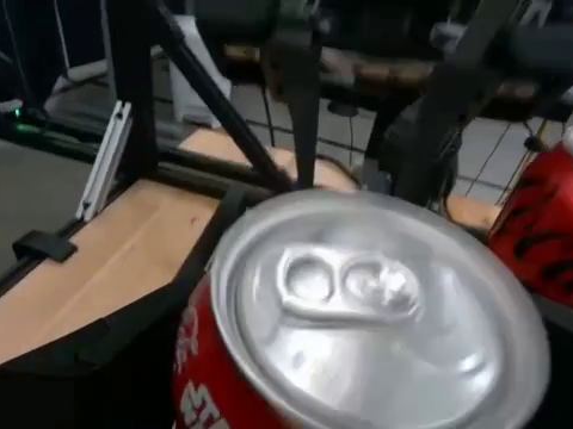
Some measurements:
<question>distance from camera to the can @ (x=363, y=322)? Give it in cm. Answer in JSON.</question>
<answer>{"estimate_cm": 5.9}</answer>
